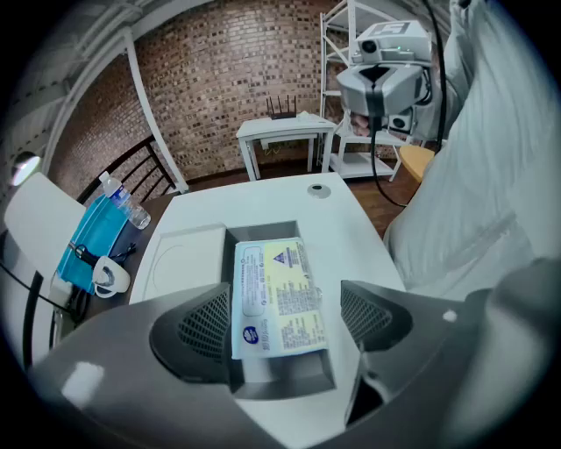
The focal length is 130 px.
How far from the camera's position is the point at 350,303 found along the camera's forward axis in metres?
0.068

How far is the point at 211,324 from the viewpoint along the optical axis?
56 mm

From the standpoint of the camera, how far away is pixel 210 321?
0.181ft

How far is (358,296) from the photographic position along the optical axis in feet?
0.196

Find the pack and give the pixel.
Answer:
[276, 294]
